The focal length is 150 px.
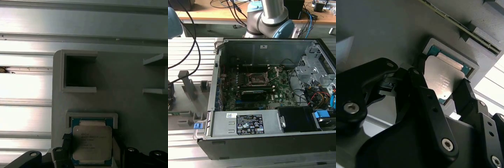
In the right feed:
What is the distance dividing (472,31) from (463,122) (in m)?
0.074

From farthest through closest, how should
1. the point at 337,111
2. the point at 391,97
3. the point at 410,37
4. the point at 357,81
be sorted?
1. the point at 391,97
2. the point at 410,37
3. the point at 357,81
4. the point at 337,111

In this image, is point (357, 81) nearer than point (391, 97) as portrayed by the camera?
Yes

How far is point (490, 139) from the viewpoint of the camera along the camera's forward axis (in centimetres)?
7.5

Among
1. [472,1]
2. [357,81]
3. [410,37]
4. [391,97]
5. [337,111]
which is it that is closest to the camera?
[337,111]

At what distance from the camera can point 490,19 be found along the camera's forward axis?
0.422 ft

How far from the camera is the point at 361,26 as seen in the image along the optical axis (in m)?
0.145

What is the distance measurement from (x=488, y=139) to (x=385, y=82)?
0.075m

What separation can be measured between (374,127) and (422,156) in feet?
0.586

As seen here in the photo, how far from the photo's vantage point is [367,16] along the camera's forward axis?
0.140 m

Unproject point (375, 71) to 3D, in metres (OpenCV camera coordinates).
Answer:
(-0.029, -0.008, 0.095)

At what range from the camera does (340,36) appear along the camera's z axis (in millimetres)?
143

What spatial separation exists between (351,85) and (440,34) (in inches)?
3.86

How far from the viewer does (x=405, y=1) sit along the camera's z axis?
0.426 feet

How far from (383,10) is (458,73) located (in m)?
0.092

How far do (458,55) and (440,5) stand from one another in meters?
0.048

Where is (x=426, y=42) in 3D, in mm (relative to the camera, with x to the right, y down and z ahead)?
(6, -41, 142)

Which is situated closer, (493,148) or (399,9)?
(493,148)

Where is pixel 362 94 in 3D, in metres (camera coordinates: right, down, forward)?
(-0.029, 0.005, 0.075)

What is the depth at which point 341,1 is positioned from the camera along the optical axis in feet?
0.445

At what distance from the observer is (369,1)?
133mm

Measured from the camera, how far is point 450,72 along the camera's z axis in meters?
0.140
